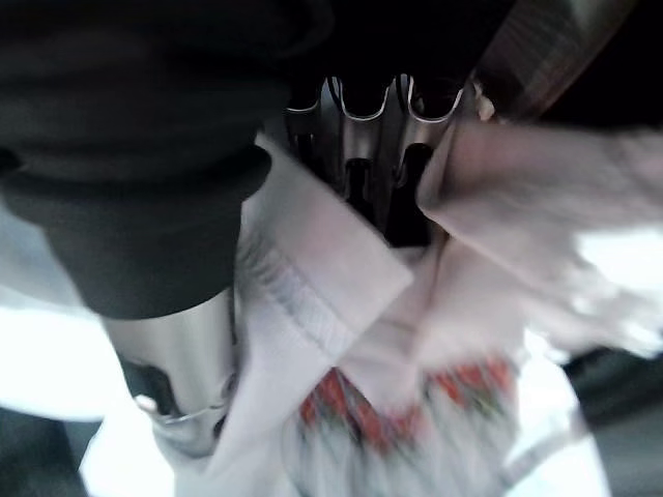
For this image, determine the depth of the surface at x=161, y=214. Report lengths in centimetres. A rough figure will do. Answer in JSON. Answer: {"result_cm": 6}
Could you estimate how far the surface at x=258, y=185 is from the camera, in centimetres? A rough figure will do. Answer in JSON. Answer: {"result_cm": 7}
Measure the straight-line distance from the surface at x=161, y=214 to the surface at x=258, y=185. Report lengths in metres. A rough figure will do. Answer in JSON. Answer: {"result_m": 0.02}
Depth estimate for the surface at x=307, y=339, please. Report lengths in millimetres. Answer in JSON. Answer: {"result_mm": 74}
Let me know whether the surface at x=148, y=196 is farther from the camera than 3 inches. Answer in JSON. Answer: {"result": false}
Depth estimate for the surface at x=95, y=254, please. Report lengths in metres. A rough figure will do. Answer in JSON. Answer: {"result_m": 0.06}
